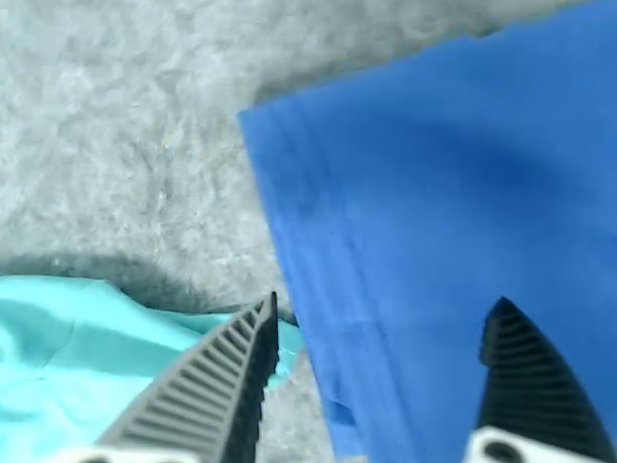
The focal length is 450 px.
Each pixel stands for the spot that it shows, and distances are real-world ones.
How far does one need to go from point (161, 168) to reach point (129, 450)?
0.389ft

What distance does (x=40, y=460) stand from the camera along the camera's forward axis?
0.596 ft

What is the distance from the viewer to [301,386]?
0.609 feet

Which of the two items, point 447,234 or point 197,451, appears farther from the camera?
point 447,234

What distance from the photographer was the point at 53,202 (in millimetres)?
178

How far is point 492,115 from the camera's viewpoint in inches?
6.19

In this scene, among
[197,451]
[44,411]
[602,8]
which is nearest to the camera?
[197,451]

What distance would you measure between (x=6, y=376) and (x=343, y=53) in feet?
0.55

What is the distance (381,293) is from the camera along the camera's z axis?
173mm

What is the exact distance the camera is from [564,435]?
0.07 meters

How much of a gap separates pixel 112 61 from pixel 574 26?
16.1 cm

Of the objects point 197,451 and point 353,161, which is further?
point 353,161

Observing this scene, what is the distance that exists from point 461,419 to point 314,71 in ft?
0.47

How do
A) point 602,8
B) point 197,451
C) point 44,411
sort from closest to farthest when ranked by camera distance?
point 197,451, point 602,8, point 44,411

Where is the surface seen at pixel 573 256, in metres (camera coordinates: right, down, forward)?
(0.096, 0.009, 0.164)

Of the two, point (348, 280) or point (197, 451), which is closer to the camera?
point (197, 451)

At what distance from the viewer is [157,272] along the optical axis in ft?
0.59

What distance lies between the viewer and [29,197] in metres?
0.18

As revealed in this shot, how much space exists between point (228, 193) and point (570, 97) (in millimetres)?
125

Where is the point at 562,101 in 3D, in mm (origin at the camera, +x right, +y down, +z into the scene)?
(87, -44, 156)

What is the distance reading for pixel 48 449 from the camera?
0.18 meters

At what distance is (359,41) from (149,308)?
124 millimetres

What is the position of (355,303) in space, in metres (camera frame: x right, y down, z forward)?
(0.018, 0.028, 0.177)
